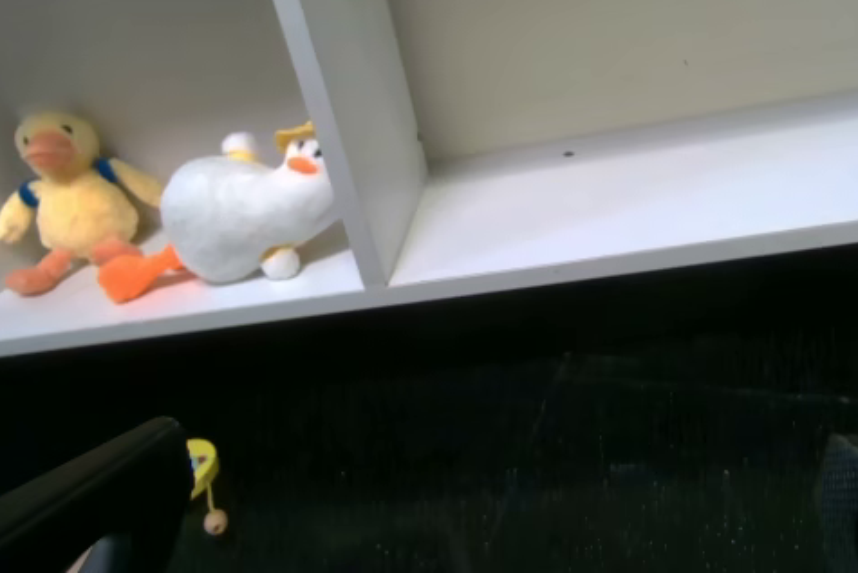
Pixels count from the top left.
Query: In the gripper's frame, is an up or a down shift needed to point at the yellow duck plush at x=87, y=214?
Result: Down
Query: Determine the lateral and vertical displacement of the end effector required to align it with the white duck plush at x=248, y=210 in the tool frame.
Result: 0.134 m to the left; 0.063 m down
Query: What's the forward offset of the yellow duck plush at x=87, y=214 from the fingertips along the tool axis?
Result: 0.318 m
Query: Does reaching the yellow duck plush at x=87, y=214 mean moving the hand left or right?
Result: Left
